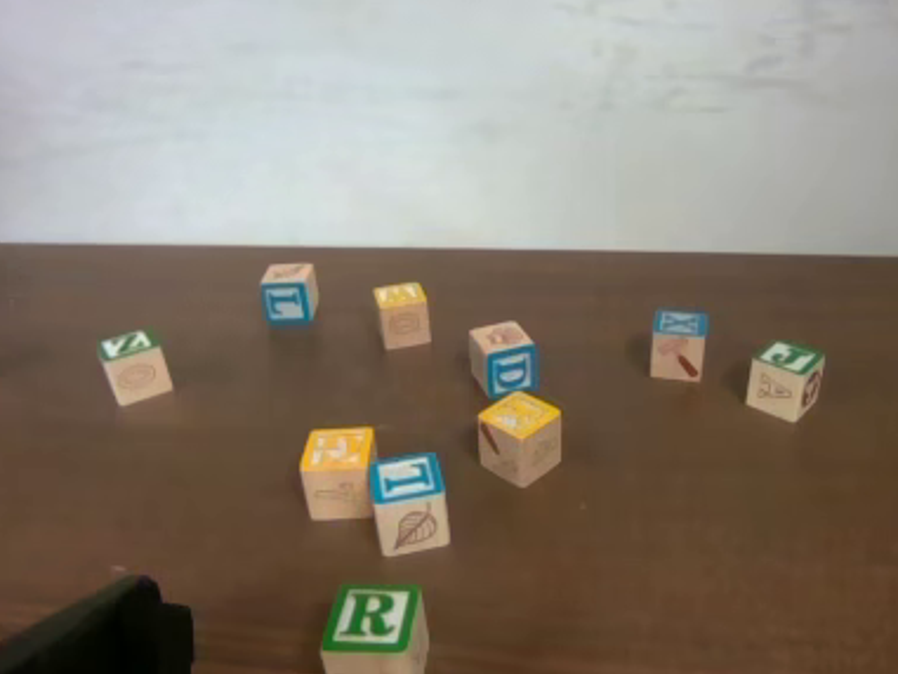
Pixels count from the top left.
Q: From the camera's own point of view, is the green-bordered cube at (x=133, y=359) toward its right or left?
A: left
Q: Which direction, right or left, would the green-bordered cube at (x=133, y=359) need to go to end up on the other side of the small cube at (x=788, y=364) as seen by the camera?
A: right
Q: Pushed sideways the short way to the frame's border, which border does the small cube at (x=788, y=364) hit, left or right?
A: right
